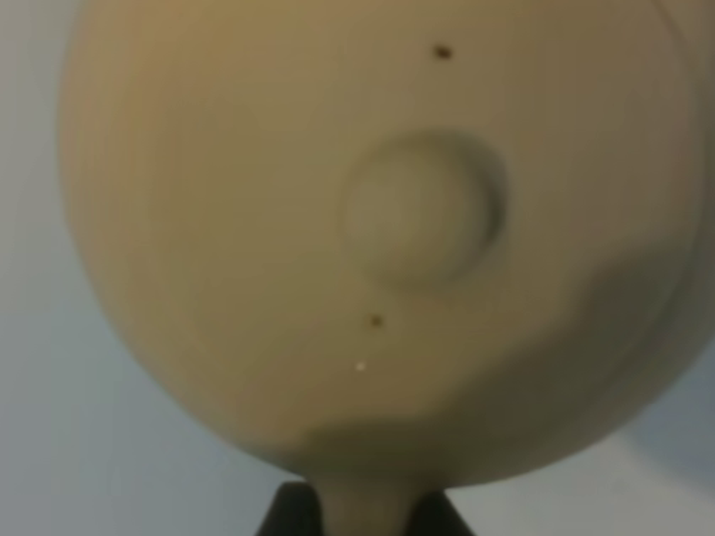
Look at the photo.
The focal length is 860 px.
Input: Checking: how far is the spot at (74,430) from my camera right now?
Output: 0.303 m
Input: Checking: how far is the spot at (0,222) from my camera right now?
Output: 0.292 m
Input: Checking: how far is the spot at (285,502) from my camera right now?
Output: 0.111 m
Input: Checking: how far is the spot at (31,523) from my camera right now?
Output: 0.317 m
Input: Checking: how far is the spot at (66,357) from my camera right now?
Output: 0.297 m
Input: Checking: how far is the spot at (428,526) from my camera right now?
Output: 0.103 m
